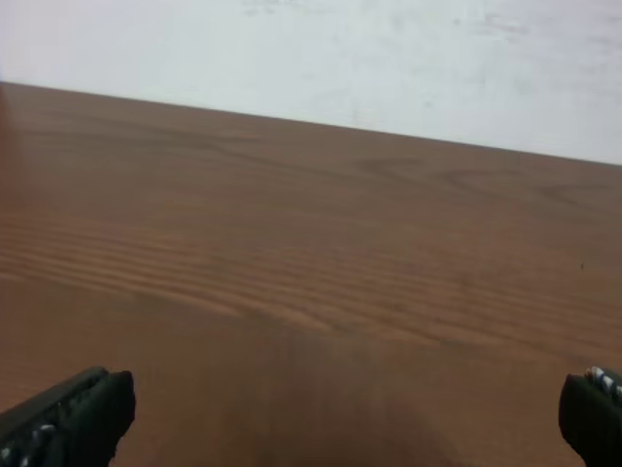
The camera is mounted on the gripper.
1. How far into the scene is the spot at <481, 334>, counting from the camera? (in cm) Roughly is fine.
32 centimeters
2. From this vantage point, how far off is the spot at <469, 26>? (in cm) Roughly is fine.
51 centimeters
3. Verify: the spot at <170, 210> has smaller depth from the camera than the spot at <542, 321>. Reply YES or NO.
NO
4. What's the additional depth of the spot at <200, 13> compared with the spot at <219, 216>? (in cm) Roughly is fine.
14 centimeters
5. Tell me the distance between the camera and the spot at <273, 144>. (in cm) Roughly is fine.
55 centimeters
